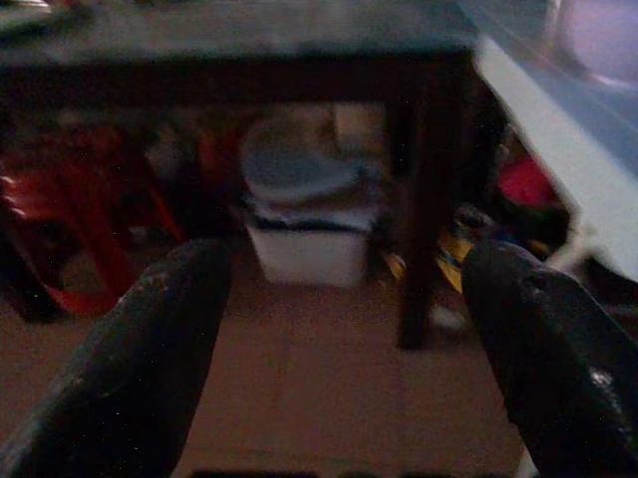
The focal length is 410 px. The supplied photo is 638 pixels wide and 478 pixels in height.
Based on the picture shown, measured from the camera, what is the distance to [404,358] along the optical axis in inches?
36.33

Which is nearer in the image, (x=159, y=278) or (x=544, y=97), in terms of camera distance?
(x=159, y=278)

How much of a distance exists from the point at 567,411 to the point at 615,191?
23.2 cm

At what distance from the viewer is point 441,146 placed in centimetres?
59.2

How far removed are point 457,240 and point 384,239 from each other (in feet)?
0.571

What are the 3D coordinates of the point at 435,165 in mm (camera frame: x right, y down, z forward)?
(174, -114, 613)

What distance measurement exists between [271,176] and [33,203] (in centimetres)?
50.9

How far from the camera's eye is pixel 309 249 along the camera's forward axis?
3.320ft

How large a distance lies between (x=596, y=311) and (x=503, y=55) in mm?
456

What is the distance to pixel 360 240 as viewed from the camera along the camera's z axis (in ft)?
3.203

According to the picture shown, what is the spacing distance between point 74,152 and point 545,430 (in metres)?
1.005

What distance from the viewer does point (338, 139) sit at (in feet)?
3.531

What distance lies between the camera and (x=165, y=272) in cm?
7.5

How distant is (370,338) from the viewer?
970 mm

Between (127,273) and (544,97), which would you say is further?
(127,273)

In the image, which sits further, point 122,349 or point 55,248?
point 55,248

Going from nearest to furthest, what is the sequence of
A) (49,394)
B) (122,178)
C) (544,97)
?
(49,394)
(544,97)
(122,178)

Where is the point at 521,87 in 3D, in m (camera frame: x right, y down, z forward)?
(0.192, -0.147, 0.383)

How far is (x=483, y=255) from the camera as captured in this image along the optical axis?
0.315ft

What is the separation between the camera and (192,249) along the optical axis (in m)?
0.087

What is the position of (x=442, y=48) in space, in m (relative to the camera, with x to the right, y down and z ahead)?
(0.151, -0.240, 0.499)

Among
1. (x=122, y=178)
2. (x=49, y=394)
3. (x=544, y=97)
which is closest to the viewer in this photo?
(x=49, y=394)

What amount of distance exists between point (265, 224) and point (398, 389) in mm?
483
